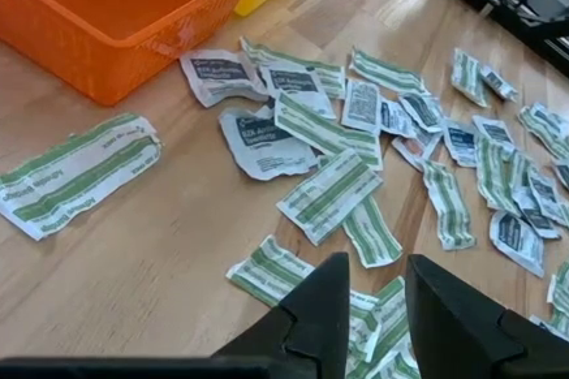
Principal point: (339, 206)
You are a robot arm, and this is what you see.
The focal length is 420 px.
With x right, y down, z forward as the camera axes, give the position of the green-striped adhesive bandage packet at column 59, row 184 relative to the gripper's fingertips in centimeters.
(-14.3, -2.9, 8.9)
